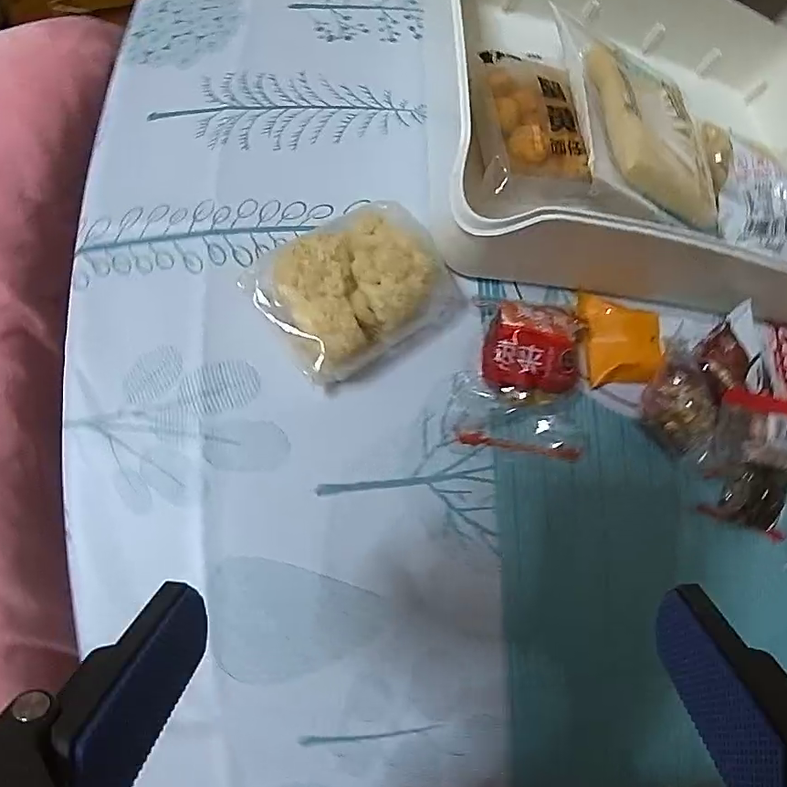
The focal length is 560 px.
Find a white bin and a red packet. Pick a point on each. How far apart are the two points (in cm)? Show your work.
White bin: at (612, 245), depth ≈ 22.8 cm
Red packet: at (529, 359), depth ≈ 25.2 cm
Gap in the image plane ≈ 6.0 cm
Depth gap = 25.2 - 22.8 = 2.4 cm
Distance = √(gap in the image plane² + depth gap²) = √(6.0² + 2.4²) = 6.5 cm
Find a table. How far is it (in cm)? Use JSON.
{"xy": [246, 500], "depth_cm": 24.1}
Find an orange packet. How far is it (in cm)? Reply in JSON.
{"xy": [621, 341], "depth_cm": 28.1}
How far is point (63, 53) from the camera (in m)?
0.371
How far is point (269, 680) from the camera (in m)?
0.231
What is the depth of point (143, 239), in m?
0.246
